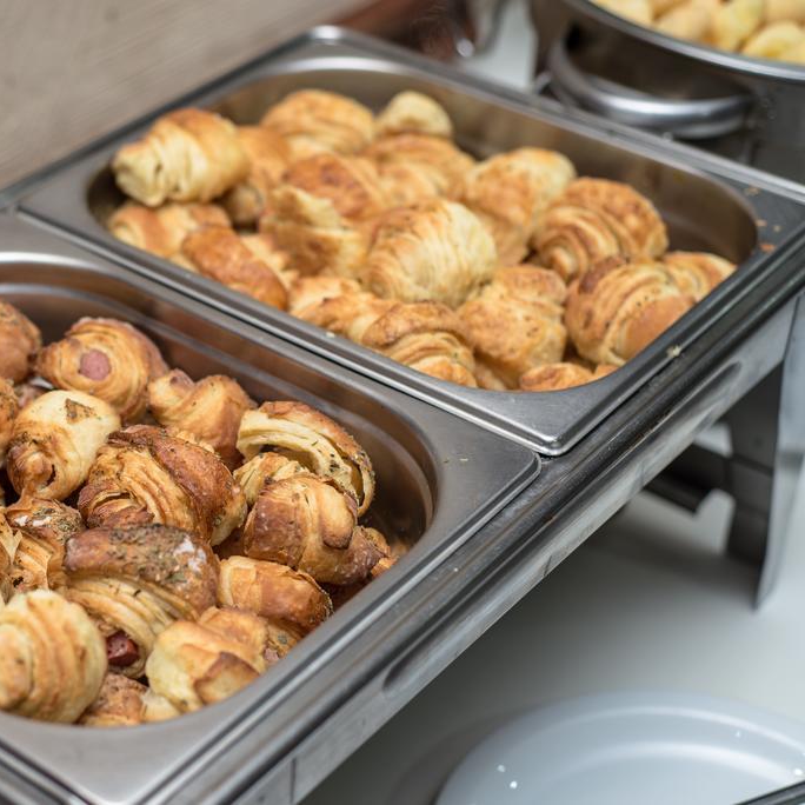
Measured end to end, the sausage roll pastry @ x=160, y=486 is approximately 7.3 cm.
Judging by eye, the curved metal handle @ x=643, y=102 is 130.5 cm from the camera.
The sausage roll pastry @ x=160, y=486 is at a depth of 96.1 cm.
Measured point to point, the sausage roll pastry @ x=160, y=486 and the curved metal handle @ x=643, y=102 are 50.5 cm apart.
